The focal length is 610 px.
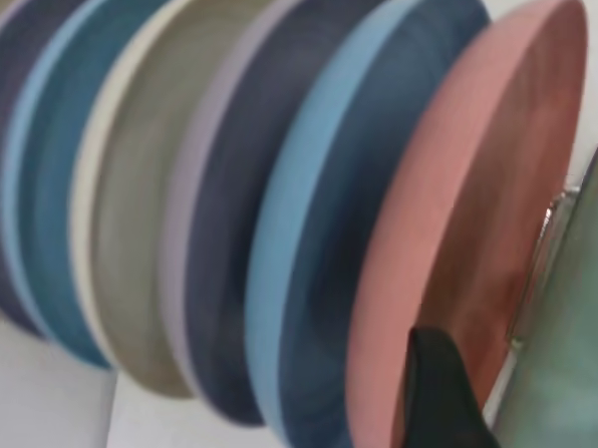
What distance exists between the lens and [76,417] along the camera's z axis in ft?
1.494

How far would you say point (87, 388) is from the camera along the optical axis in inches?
17.85

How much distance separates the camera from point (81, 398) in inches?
17.89

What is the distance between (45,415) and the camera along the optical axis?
46.3 centimetres

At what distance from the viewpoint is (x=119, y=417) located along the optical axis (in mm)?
442

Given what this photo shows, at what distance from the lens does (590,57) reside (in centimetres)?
33.3

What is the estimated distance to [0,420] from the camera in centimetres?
46.3

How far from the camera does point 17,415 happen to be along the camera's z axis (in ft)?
1.523

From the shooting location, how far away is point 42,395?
18.22 inches

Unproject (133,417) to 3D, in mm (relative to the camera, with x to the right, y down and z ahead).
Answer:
(-117, 137, 437)
